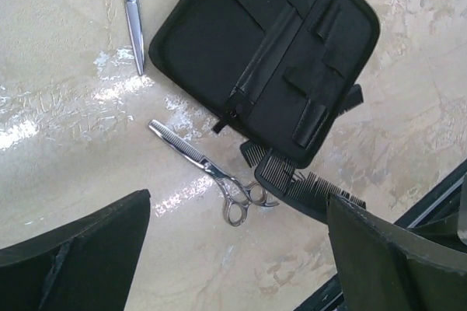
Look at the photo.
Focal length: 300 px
how much distance between gripper fingers and the black case at (268, 39)
No need to be exact. Answer in a sentence. Answer: The black case at (268, 39) is located 22 cm from the end effector's fingertips.
how much distance between gripper fingers and the scissors at (173, 140)
No need to be exact. Answer in a sentence. Answer: The scissors at (173, 140) is located 16 cm from the end effector's fingertips.
